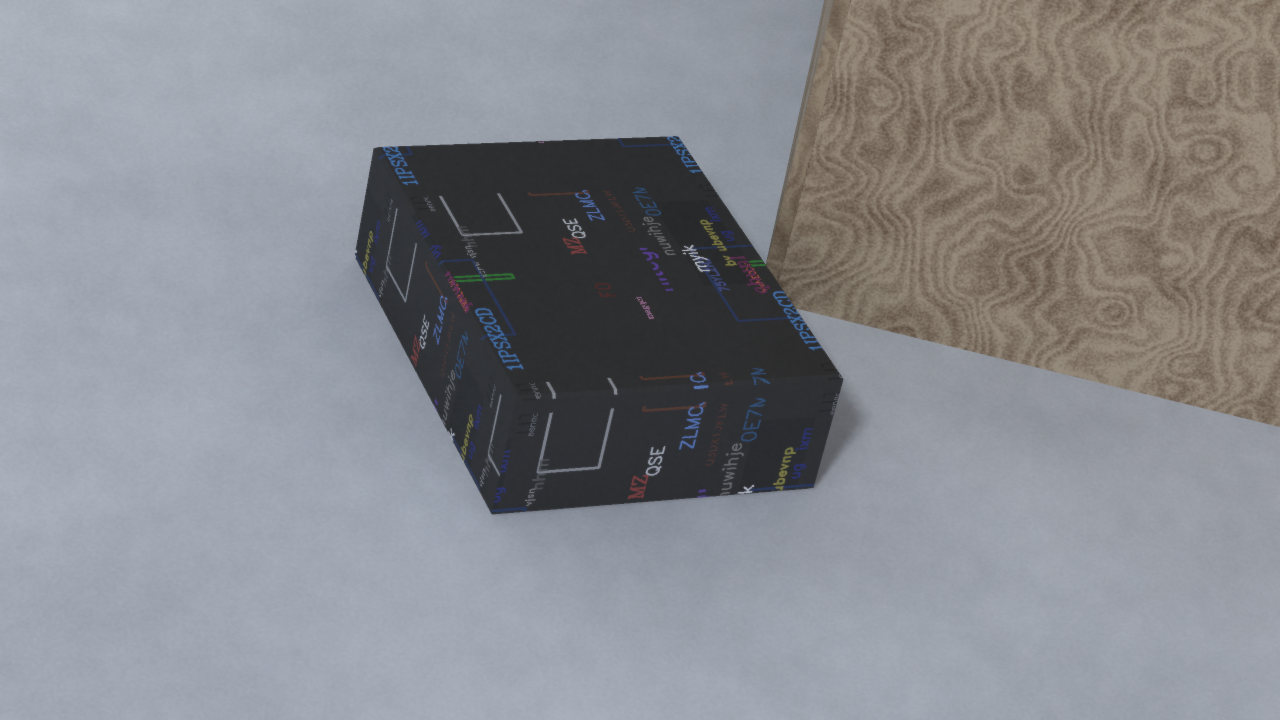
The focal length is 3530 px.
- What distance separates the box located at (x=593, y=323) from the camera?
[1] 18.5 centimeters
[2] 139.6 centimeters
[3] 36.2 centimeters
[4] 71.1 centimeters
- 4
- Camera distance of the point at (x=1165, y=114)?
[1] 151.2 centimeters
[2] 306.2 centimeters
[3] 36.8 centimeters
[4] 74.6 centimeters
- 4
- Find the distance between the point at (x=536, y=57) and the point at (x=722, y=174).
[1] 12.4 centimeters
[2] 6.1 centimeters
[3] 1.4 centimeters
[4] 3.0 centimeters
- 2
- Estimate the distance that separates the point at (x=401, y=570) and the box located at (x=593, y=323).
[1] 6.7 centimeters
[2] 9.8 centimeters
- 1
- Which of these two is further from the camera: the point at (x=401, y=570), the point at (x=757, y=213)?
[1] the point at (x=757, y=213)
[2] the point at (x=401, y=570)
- 1
